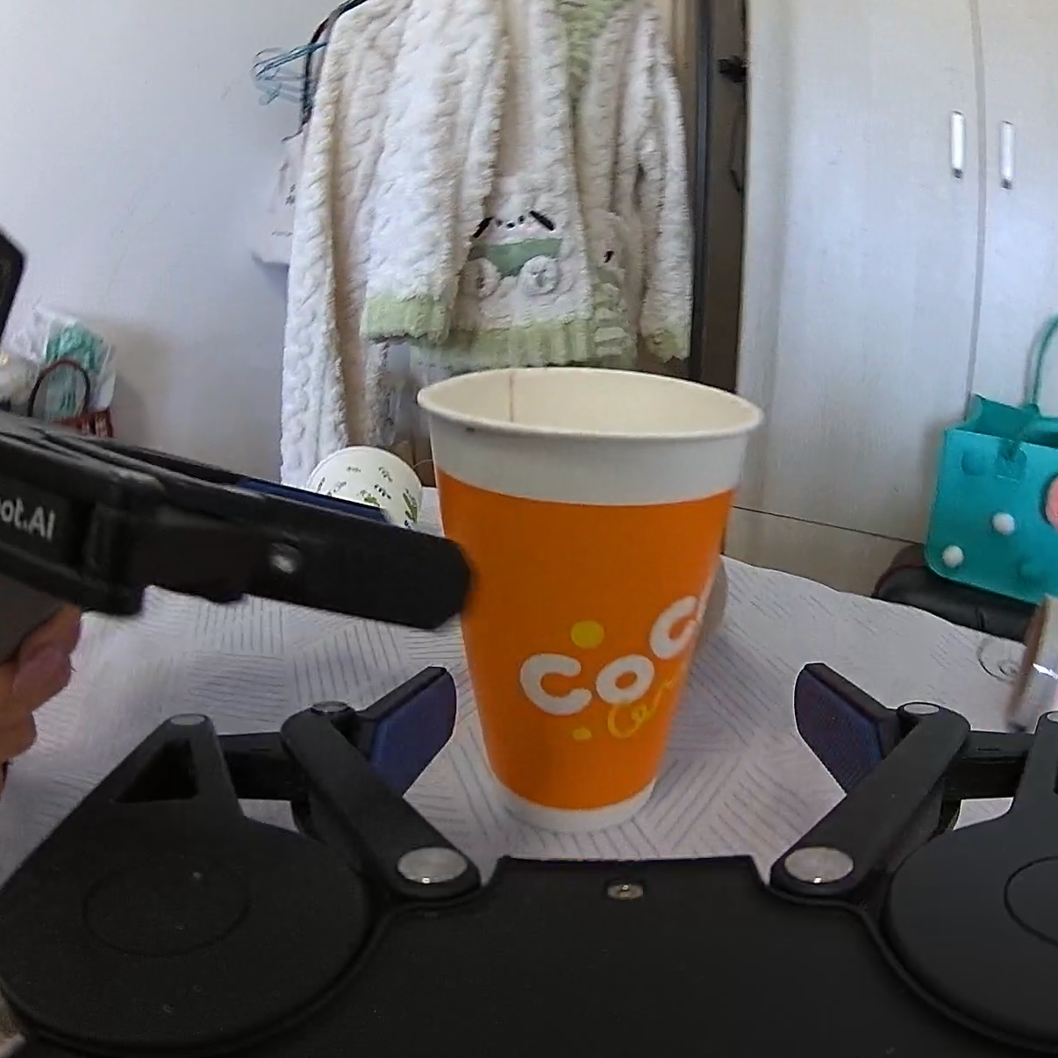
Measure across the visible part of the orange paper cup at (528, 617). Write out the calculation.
Physical size ~ 12.6 cm
Endpoints: (488, 756), (601, 370)
Size in pixels = sqrt((601 - 488)**2 + (756 - 370)**2) = 402 px
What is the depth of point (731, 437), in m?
0.15
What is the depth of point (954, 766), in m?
0.08
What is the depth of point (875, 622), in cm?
33.4
